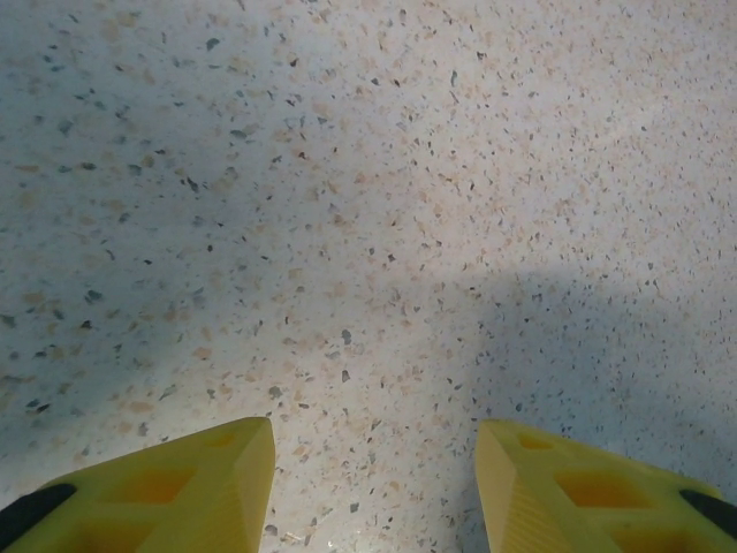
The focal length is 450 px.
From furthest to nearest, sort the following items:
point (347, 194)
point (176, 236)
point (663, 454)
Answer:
point (663, 454), point (347, 194), point (176, 236)

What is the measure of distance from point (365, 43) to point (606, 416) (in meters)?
0.182

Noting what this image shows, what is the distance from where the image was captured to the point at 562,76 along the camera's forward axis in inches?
7.74

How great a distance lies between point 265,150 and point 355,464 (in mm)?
98

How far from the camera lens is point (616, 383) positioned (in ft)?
0.663

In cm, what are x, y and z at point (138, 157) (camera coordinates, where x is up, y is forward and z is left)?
(3.0, 11.3, 5.8)

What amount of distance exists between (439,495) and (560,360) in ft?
0.248

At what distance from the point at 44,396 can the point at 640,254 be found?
24.0 cm

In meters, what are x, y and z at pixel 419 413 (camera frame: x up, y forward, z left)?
(-0.046, 0.149, -0.017)

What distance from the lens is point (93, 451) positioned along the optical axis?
0.343 feet

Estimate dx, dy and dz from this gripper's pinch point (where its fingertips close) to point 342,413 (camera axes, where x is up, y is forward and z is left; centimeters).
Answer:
(-0.7, 4.3, 0.9)

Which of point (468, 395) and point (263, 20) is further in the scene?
point (468, 395)

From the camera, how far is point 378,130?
0.486ft

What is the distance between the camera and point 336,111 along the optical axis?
0.463 feet

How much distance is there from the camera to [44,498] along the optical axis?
60mm

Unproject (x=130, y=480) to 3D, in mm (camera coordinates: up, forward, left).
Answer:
(-31, 67, 36)

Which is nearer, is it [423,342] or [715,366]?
[423,342]

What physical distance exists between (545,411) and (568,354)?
27mm

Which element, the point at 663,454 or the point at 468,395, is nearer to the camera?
the point at 468,395

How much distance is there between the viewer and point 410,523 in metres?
0.145

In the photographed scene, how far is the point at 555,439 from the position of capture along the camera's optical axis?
7.9 centimetres

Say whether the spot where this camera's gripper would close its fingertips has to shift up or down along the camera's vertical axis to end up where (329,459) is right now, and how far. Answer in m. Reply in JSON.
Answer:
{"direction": "down", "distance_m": 0.020}

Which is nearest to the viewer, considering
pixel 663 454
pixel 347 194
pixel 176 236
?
pixel 176 236

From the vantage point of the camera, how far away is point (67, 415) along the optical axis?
0.336 ft

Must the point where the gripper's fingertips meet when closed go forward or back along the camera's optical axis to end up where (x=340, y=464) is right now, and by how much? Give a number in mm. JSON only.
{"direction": "forward", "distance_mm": 41}

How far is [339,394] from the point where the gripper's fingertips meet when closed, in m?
0.044

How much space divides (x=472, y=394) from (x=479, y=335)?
0.83 inches
